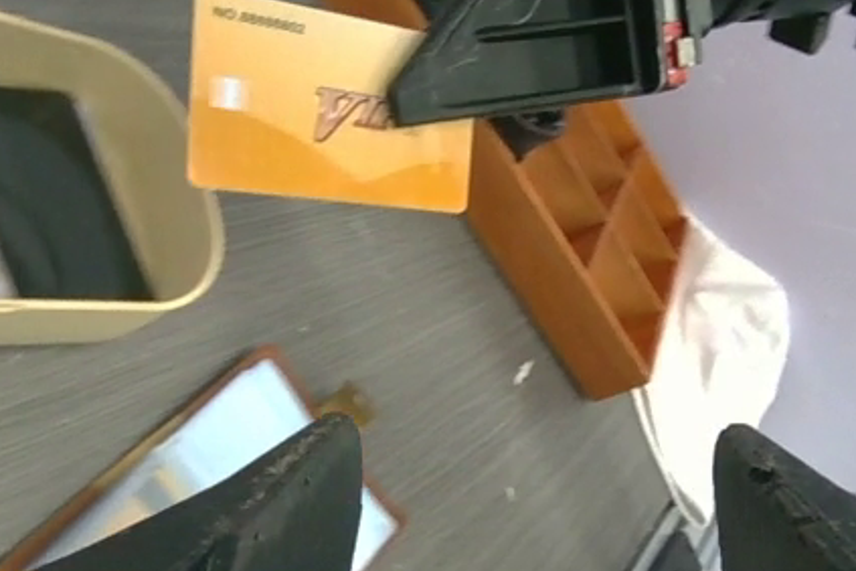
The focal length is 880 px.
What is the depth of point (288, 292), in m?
0.409
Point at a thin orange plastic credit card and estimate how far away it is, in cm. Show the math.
Position in the image: (294, 134)
Edge pixels: (321, 198), (339, 14)
Span in pixels = √((339 − 321)² + (198 − 14)²) = 185 px
Physical span ≈ 5.2 cm
Depth = focal length × physical span ÷ span in pixels = 880 × 5.2 ÷ 185 = 24.7 cm
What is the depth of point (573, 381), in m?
0.623
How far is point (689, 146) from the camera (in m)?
0.808
